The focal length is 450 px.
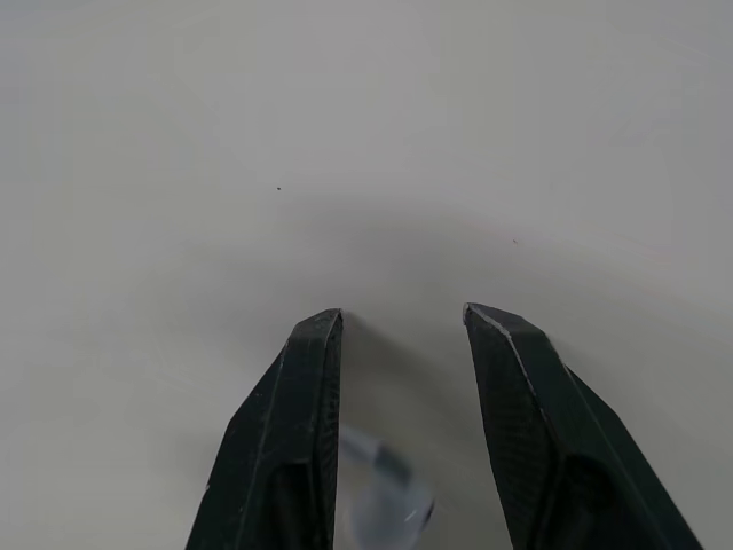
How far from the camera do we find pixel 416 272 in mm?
105

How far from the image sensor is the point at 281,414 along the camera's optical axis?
2.56 inches

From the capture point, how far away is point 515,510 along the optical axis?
71 mm

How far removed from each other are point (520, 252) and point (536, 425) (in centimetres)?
5.2

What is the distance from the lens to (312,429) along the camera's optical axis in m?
0.063

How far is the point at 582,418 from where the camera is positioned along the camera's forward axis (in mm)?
62

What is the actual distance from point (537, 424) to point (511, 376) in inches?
0.42

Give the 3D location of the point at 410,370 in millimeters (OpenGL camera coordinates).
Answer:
(10, -21, -101)

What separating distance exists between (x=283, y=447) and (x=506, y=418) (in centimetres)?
3.8

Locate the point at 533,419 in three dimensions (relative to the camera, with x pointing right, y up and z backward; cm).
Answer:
(2.5, -2.1, -6.5)

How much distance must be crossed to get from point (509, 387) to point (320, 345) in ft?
0.107

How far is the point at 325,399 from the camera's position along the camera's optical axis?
6.9 cm

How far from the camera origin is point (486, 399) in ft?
0.284

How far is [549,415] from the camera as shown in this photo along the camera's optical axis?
0.062m
